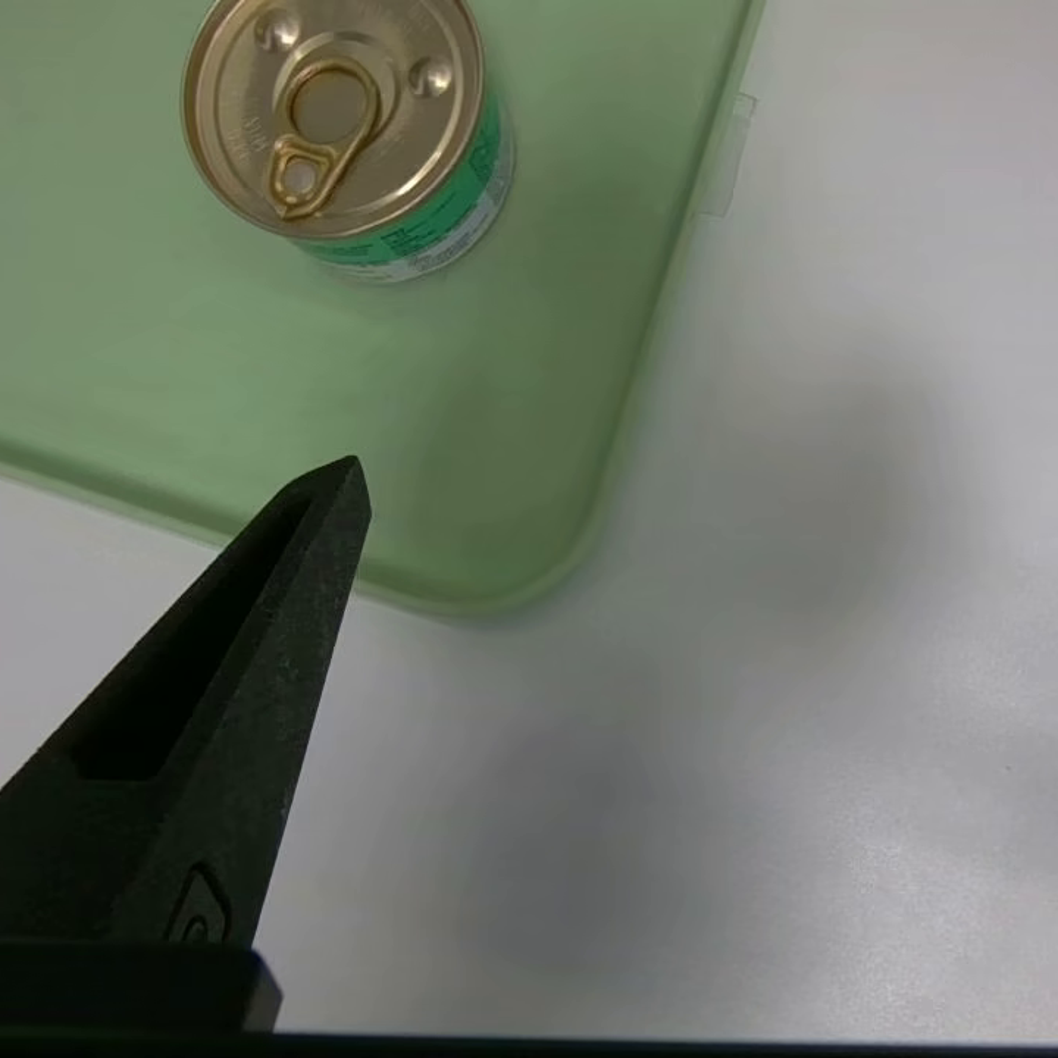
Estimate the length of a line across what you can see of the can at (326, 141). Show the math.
Real size ~ 6.8 cm
Edge pixels: (188, 141), (512, 141)
Apparent size = 512 - 188 = 324 px
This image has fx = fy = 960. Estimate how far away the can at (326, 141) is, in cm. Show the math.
Depth = focal length * real size / apparent size = 960 * 6.8 / 324 = 20.1 cm
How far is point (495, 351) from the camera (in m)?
0.228
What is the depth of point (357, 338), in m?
0.232
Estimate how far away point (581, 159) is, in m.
0.229
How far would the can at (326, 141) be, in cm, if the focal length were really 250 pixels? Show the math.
Depth = focal length * real size / apparent size = 250 * 6.8 / 324 = 5.2 cm
